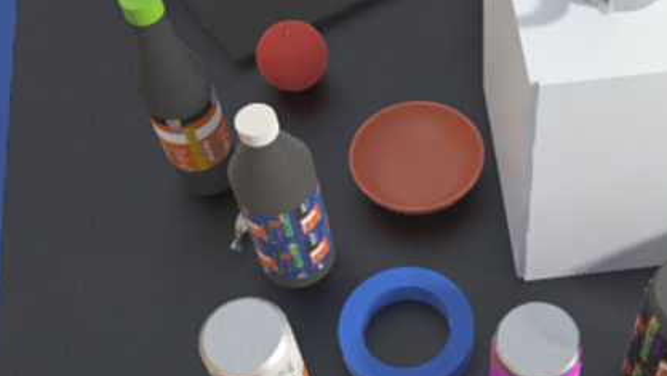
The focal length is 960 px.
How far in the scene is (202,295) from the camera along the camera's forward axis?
2.852 ft

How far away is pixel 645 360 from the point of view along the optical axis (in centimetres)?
69.1

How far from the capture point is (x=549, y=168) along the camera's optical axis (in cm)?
69.7

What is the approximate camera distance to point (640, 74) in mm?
614

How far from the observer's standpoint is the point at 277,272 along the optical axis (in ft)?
2.77

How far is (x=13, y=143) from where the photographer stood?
3.275 ft

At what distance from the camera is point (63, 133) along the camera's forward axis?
99.7 centimetres

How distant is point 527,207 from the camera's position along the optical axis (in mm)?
744

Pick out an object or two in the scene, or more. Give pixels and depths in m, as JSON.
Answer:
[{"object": "bottle", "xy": [280, 200], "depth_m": 0.749}]

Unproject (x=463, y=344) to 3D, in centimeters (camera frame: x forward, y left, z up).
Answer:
(78.2, -10.7, -12.9)
